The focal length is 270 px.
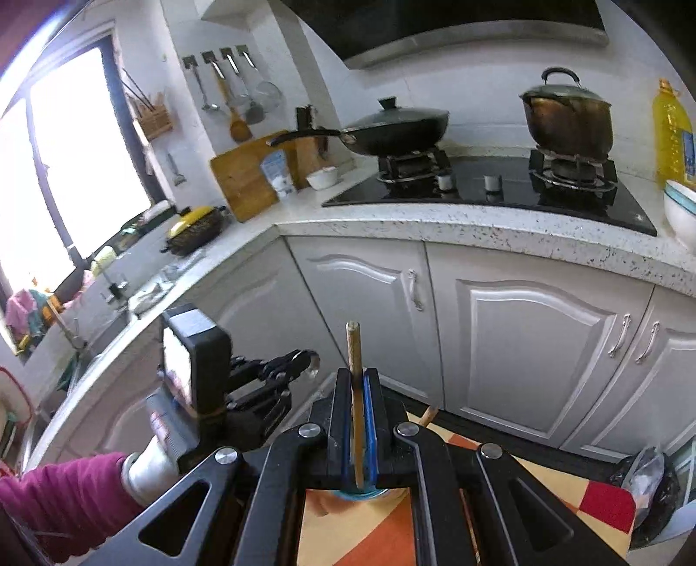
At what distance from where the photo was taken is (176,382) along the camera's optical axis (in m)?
0.170

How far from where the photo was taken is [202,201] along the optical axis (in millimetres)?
995

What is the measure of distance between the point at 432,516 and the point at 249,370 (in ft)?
0.844

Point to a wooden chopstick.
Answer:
[355,348]

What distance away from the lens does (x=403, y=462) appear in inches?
2.67

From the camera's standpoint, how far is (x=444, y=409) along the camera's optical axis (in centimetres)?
87.0

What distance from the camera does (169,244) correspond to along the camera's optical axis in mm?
800

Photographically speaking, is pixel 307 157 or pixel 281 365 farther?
pixel 307 157

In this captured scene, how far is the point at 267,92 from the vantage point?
2.618 ft

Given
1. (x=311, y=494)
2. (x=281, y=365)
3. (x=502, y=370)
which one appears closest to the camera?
(x=281, y=365)

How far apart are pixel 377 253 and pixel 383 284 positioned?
8.8 cm

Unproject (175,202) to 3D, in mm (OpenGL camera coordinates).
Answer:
(-765, 466, -923)

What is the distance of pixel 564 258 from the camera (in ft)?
0.962

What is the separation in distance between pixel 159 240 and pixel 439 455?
1237mm

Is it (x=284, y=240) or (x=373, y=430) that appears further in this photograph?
(x=284, y=240)

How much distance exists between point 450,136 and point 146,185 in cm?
126.6

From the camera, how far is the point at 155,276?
0.878m

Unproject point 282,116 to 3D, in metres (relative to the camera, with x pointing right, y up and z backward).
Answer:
(-0.297, 0.835, -0.920)
